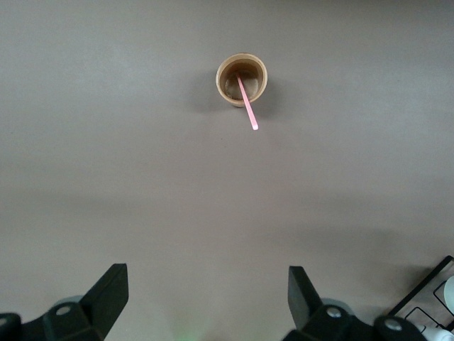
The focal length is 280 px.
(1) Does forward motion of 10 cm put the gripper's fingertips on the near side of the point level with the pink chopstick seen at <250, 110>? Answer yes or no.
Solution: yes
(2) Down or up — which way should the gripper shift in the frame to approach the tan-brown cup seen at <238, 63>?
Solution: up
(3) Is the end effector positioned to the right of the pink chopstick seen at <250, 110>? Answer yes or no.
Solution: no
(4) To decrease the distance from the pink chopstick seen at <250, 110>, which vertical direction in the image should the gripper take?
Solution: up
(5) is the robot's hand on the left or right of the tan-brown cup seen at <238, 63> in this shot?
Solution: left
